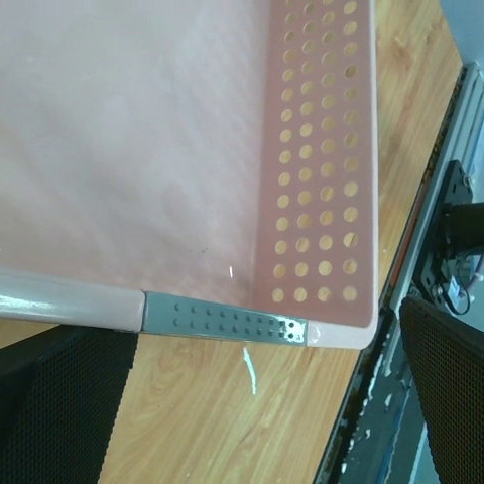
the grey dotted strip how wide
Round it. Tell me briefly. That'd be about 1 centimetre.
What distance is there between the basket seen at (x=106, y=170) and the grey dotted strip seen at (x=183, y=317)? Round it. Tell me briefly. That's roughly 12 centimetres.
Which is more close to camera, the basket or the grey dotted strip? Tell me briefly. Looks like the grey dotted strip.
